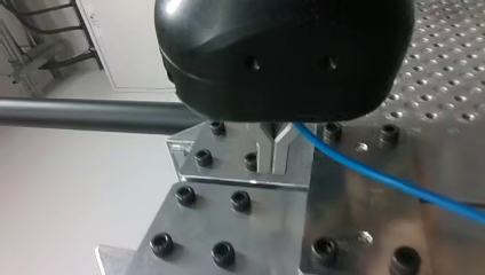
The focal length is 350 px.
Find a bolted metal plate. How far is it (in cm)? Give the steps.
Pixel: (261, 232)
Edge pixels: (150, 228), (302, 228)
Size in the image = 302 - 150 = 152 px
Real size: about 7.3 cm
Distance from the camera = focal length * real size / size in the image = 350 * 7.3 / 152 = 16.8 cm
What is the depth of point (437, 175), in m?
0.175
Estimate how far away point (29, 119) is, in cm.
33.6
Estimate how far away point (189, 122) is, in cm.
30.0
